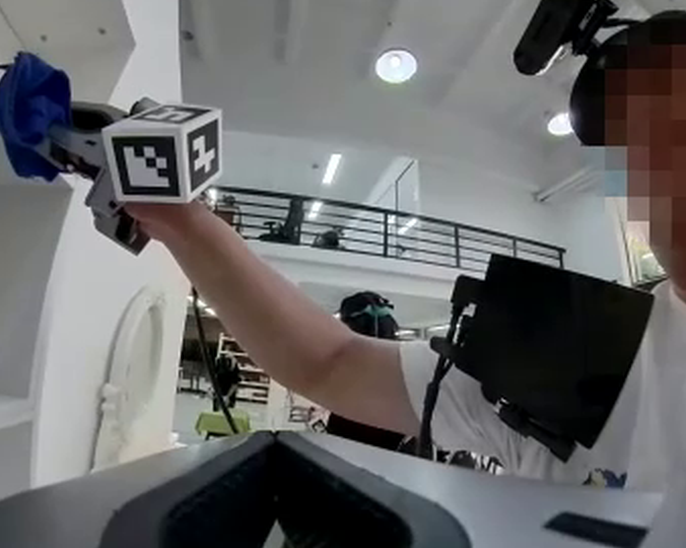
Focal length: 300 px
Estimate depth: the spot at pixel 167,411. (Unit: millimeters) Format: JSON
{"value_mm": 1468}
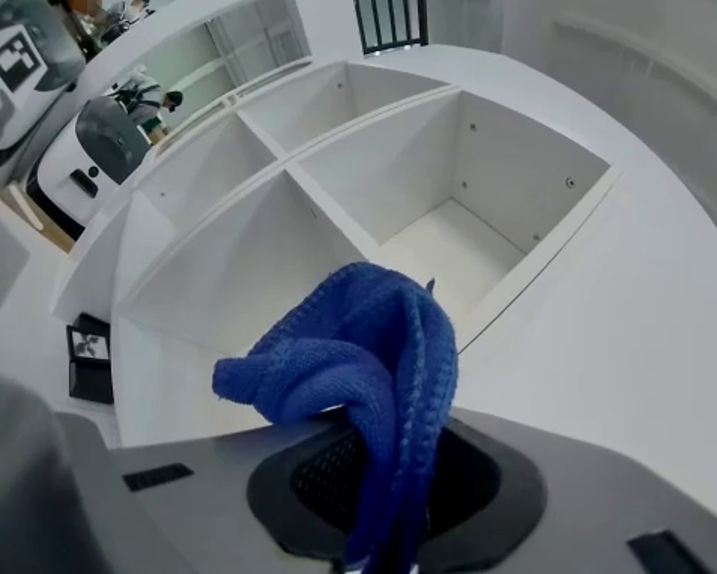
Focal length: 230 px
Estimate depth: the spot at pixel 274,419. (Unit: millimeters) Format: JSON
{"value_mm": 92}
